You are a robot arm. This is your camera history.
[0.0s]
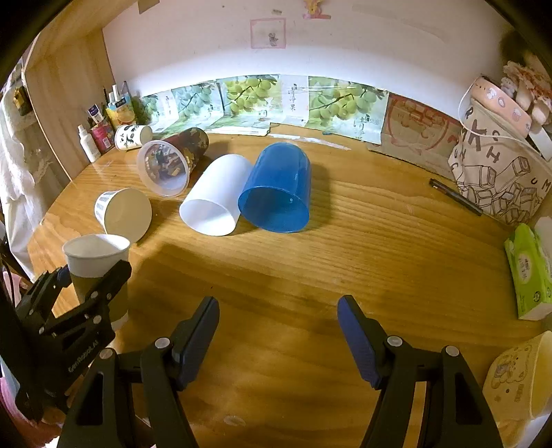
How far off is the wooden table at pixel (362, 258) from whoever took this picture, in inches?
~8.2in
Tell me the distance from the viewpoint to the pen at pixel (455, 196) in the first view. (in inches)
~9.8in
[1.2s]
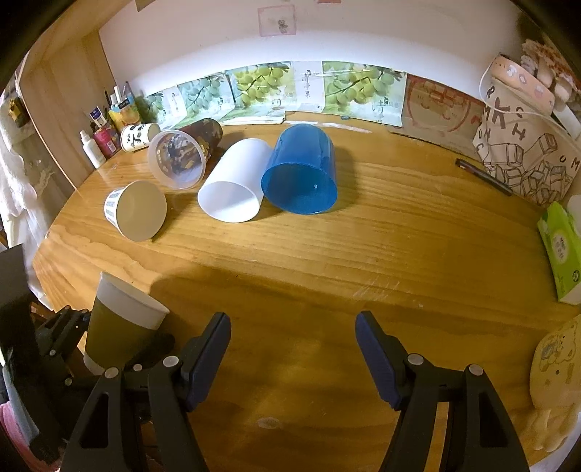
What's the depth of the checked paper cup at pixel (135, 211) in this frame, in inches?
~8.0in
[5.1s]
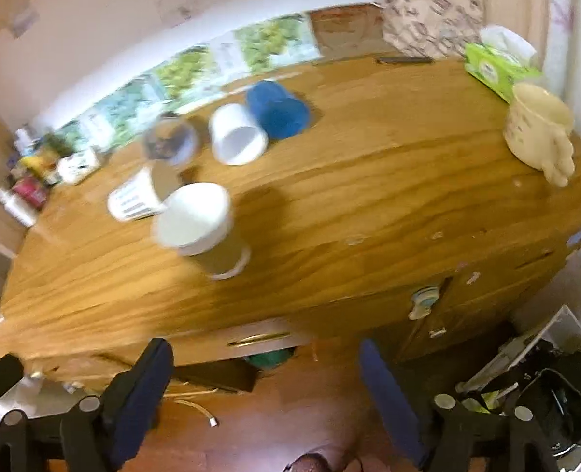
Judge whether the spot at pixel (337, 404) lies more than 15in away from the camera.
yes
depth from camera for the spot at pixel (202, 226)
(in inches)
~9.6in
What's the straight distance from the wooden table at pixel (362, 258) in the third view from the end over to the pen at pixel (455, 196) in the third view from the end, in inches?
~8.7in
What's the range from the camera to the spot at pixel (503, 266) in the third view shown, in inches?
~11.2in
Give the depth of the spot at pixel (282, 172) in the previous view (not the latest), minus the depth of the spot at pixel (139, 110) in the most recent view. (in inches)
-15.4in
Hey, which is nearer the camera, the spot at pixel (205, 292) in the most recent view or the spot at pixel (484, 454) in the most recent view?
the spot at pixel (484, 454) in the most recent view
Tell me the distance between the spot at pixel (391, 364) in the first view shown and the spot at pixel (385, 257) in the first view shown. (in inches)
~6.5in
